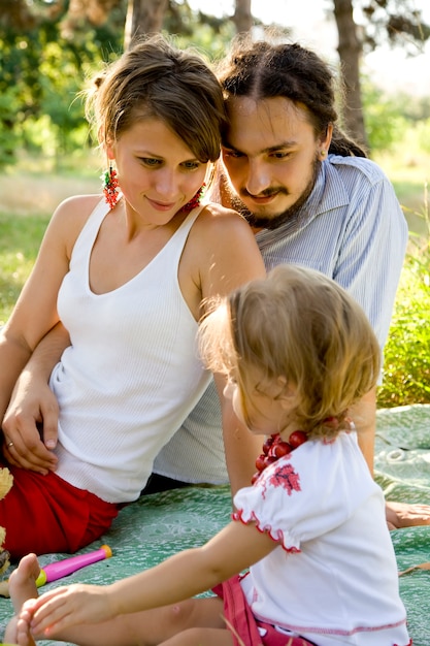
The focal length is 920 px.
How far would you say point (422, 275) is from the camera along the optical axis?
481 cm

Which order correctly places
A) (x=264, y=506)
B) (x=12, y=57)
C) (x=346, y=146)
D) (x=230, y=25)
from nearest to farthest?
(x=264, y=506) < (x=346, y=146) < (x=230, y=25) < (x=12, y=57)

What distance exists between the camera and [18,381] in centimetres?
271

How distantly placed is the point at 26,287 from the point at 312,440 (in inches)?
52.8

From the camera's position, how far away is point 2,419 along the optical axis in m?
2.68

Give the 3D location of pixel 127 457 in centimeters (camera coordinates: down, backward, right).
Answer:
(37, -256, -24)

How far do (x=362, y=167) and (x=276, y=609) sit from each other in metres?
1.50

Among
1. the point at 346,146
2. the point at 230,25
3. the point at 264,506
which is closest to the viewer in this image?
the point at 264,506

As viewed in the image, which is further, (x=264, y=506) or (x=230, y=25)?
(x=230, y=25)

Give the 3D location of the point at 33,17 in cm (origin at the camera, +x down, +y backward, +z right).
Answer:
(-483, -1455, -287)

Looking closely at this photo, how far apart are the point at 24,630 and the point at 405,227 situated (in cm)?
170

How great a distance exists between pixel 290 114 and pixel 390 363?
84.6 inches

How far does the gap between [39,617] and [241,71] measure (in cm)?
161

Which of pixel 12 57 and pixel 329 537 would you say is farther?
pixel 12 57

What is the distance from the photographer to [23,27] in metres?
14.1

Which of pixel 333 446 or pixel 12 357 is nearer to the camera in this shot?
pixel 333 446

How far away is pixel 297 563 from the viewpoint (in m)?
1.74

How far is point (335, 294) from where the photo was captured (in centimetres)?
171

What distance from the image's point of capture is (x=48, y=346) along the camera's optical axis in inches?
109

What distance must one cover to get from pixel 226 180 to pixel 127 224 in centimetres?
40

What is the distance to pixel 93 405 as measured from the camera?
256 cm

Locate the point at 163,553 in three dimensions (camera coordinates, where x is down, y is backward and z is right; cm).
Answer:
(64, -257, -14)

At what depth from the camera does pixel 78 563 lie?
2.47 metres
